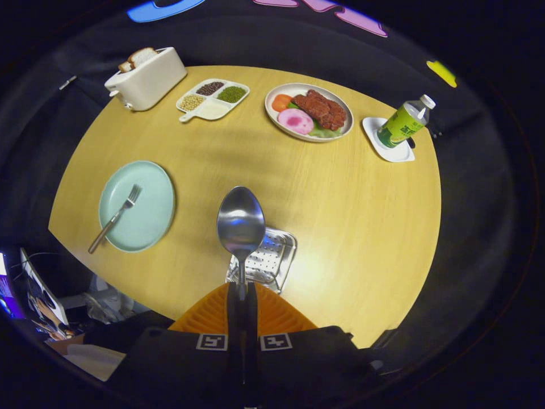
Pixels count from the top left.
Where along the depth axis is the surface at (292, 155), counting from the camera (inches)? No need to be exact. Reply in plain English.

Seen from the camera, the surface at (292, 155) lies at a depth of 14 inches.

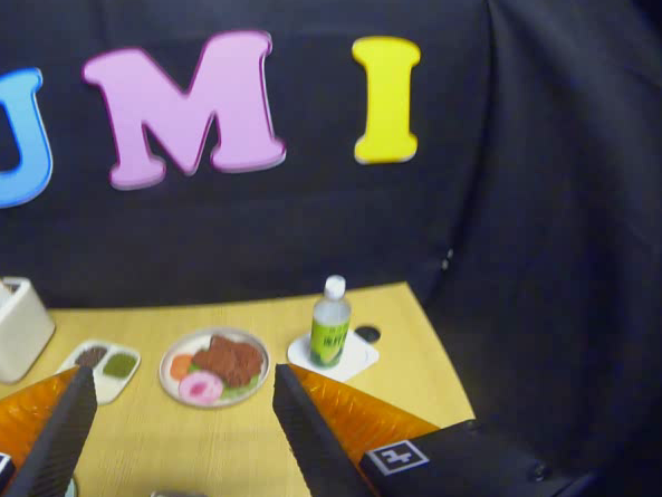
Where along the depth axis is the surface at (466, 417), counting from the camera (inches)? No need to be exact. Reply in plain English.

Seen from the camera, the surface at (466, 417) lies at a depth of 22 inches.

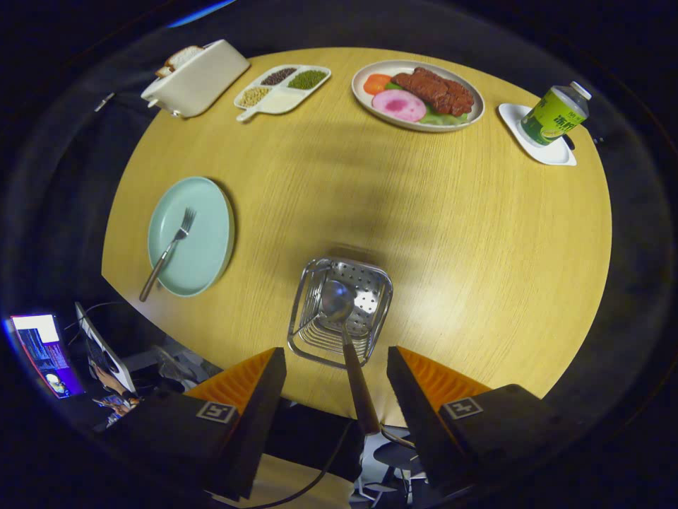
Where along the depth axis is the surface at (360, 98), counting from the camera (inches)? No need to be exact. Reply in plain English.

Seen from the camera, the surface at (360, 98) lies at a depth of 10 inches.

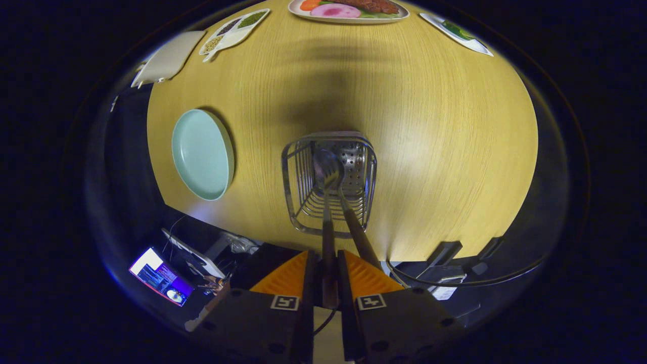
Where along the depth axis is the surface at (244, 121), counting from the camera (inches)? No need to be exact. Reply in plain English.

Seen from the camera, the surface at (244, 121) lies at a depth of 9 inches.

